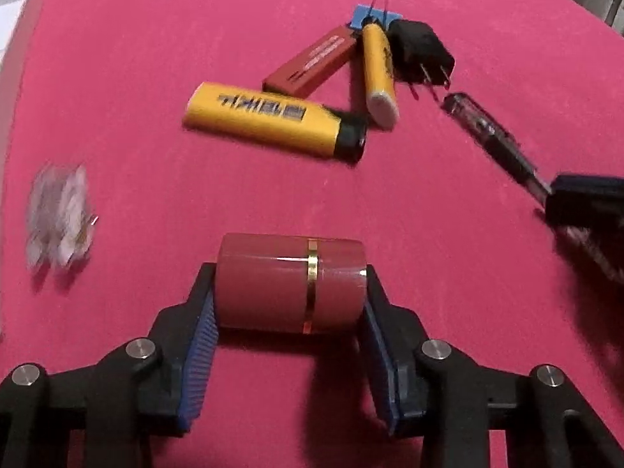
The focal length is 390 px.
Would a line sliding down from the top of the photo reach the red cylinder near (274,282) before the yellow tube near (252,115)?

No

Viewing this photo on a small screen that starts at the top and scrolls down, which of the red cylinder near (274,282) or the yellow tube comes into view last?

The red cylinder

